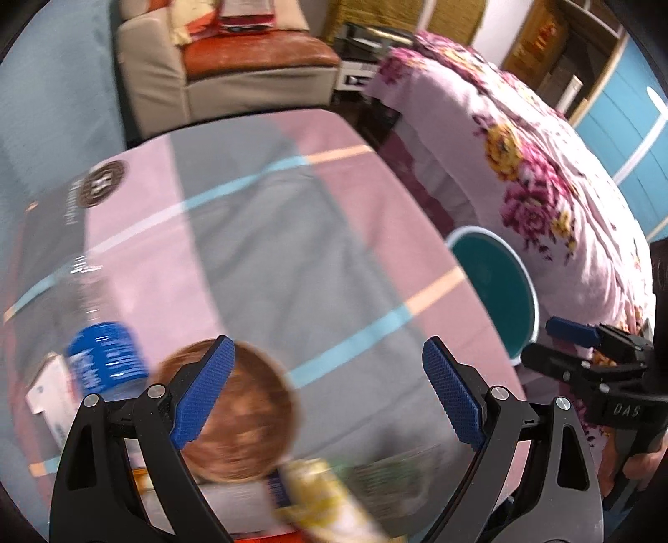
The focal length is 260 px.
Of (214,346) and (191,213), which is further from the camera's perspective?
(191,213)

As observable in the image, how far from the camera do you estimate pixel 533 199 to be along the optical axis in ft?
1.166

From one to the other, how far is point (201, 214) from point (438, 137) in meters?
0.547

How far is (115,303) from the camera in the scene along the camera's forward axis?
0.178 metres

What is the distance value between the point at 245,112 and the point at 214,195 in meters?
0.921

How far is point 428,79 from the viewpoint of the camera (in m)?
0.471

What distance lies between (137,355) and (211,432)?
0.077 m

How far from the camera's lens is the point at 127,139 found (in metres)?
0.722

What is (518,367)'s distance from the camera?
42.5 centimetres

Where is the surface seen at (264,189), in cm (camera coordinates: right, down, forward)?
(-6.7, -8.9, 26.1)

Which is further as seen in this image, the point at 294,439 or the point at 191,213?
the point at 191,213

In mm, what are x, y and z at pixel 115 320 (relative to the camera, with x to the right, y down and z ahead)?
(-193, 44, 172)

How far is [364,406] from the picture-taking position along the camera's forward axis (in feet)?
0.610

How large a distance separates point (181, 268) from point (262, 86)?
96.5cm

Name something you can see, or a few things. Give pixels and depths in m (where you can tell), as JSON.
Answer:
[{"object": "sofa", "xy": [250, 70], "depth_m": 0.726}, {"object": "blue label", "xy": [104, 354]}, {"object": "round brown bowl", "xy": [234, 414], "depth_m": 0.164}, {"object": "yellow-and-white wrapper", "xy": [317, 498]}]

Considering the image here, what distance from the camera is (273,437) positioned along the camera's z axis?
0.476ft

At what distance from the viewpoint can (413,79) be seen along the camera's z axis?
0.497 meters

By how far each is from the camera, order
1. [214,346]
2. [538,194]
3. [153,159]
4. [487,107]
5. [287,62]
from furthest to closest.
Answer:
[287,62] > [487,107] > [538,194] > [153,159] > [214,346]
